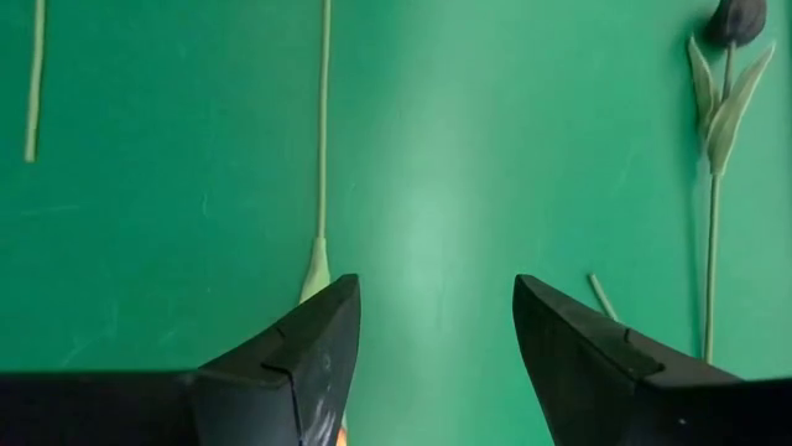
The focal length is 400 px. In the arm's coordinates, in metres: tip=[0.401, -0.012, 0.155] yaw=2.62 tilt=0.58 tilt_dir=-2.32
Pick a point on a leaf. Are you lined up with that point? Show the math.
Leaf: at (722, 136)
Where the gripper would land: (382, 300)
Gap right in the picture ≈ 0.249 m
Gap up in the picture ≈ 0.121 m
Picture right, in the arm's axes = (cos(yaw), sin(yaw)) = (cos(2.62), sin(2.62)) = (-0.867, 0.498)
Picture up, in the arm's axes = (-sin(yaw), cos(yaw)) = (-0.498, -0.867)
Move = gap right × picture right + gap up × picture up = 0.249 × (-0.867, 0.498) + 0.121 × (-0.498, -0.867) = (-0.276, 0.019) m
Target = tip + move = (0.401, -0.012) + (-0.276, 0.019) = (0.125, 0.007) m
Length of the move = √((-0.276)² + 0.019²) = 0.277 m
Lined up (within 0.02 m)? 0.277 ≥ 0.02, so no
